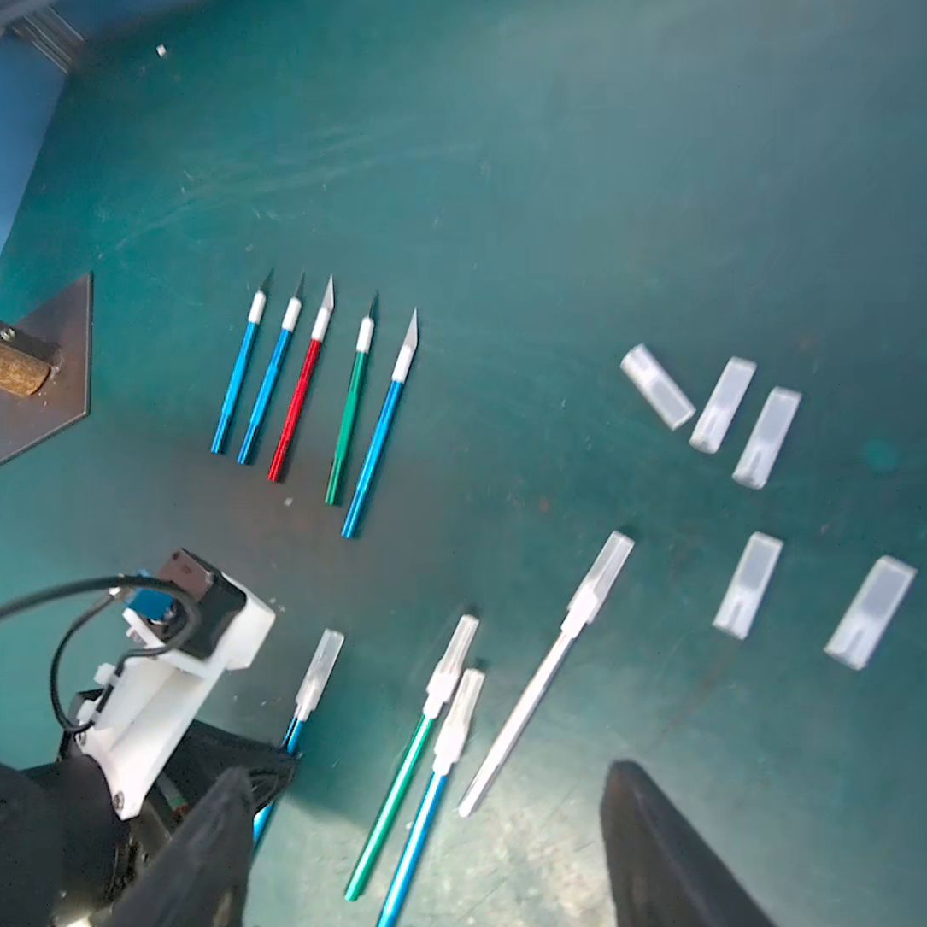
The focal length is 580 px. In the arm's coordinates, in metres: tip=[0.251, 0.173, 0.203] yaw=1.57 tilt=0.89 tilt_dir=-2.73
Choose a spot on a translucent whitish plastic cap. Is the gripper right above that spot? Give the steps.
Translucent whitish plastic cap: pixel (327, 649)
Going straight down, the gripper lands at: (607, 737)
Gap right in the image: about -0.151 m
Gap up in the image: about 0.038 m
Image right, in the arm's axes = (cos(yaw), sin(yaw)) = (cos(1.57), sin(1.57)) = (0.001, 1.000)
Image up, in the arm's axes = (-sin(yaw), cos(yaw)) = (-1.000, 0.001)
Move = gap right * image right + gap up * image up = -0.151 * (0.001, 1.000) + 0.038 * (-1.000, 0.001) = (-0.038, -0.151) m
New position = tip + move = (0.251, 0.173) + (-0.038, -0.151) = (0.213, 0.022) m
Distance to move = sqrt((-0.038)^2 + (-0.151)^2) = 0.156 m
Lined up (within 0.02 m)? 0.156 >= 0.02, so no
